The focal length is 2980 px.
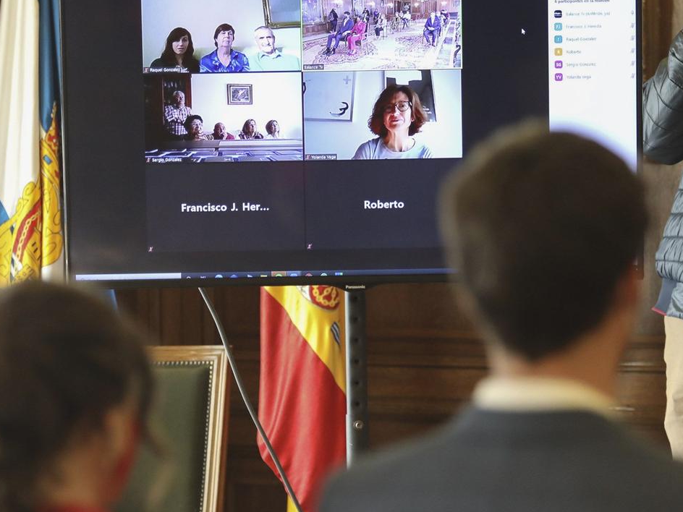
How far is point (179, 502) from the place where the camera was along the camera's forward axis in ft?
22.6

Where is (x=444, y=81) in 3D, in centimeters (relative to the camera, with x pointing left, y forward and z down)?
(-21, 620, -36)

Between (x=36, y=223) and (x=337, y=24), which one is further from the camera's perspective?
(x=36, y=223)

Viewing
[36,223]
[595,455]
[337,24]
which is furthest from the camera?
[36,223]

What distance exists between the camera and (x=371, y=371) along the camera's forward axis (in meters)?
8.75

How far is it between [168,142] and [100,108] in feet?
0.52

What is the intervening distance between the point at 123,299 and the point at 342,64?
8.19 feet

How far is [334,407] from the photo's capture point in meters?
7.60

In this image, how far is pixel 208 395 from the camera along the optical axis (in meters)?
7.00

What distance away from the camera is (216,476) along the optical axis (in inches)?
271

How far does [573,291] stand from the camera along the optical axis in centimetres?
246

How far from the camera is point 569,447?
2.39 m

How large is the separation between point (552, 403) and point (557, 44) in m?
3.83

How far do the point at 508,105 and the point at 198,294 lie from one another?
9.60ft

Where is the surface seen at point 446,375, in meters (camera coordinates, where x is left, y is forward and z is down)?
(-0.30, 8.62, 0.35)

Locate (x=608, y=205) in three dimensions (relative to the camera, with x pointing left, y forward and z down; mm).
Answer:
(-218, 2436, -41)

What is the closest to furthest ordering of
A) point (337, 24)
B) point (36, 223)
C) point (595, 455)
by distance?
point (595, 455)
point (337, 24)
point (36, 223)

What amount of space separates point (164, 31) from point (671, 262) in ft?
3.87

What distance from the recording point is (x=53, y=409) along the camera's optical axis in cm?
252

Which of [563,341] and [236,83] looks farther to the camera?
[236,83]

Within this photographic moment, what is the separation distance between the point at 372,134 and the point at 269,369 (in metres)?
1.75

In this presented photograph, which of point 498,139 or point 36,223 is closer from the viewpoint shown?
point 498,139

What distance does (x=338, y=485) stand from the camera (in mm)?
2583
